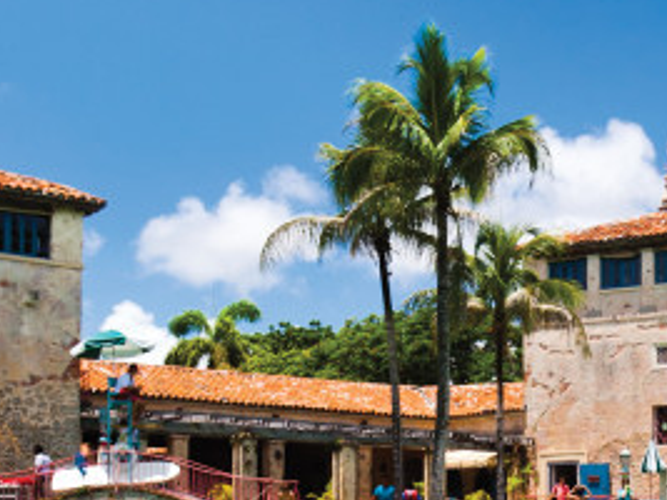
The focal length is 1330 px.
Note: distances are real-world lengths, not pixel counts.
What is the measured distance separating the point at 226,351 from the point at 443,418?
2307cm

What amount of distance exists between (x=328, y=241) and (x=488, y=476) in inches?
541

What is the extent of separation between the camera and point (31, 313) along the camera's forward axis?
104 feet

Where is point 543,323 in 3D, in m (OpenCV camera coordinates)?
(5.32, 1.88, 33.57)

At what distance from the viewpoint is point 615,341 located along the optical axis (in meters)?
36.4

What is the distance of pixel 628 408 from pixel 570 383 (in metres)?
2.05

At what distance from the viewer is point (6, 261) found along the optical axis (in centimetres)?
3163

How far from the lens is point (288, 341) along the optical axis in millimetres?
59385

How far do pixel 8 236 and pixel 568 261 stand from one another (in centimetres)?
1511

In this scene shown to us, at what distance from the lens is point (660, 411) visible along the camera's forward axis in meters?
35.4

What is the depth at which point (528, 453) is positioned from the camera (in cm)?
3799

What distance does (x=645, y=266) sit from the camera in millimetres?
35947

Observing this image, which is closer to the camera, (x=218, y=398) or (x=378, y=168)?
(x=378, y=168)

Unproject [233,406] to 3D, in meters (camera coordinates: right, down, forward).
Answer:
(-2.40, 3.91, 34.44)

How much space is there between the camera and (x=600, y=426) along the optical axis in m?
36.4

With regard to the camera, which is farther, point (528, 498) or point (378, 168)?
point (528, 498)

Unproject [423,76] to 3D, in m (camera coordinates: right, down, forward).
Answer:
(2.02, -3.86, 29.78)

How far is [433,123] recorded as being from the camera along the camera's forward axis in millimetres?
29536

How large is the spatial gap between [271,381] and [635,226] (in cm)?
1109

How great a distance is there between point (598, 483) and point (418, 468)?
630 cm
